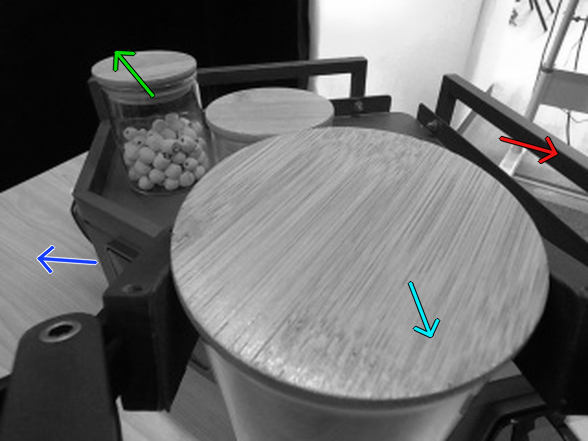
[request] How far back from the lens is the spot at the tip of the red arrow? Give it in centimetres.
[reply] Around 23.7 cm.
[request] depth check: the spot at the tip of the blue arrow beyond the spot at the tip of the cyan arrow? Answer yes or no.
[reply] Yes.
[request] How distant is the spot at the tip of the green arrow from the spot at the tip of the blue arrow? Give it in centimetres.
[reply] Around 110.5 cm.
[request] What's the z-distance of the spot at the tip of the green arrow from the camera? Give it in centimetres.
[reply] Around 131.5 cm.
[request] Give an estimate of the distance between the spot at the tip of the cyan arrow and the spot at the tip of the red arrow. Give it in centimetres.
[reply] Around 23.9 cm.
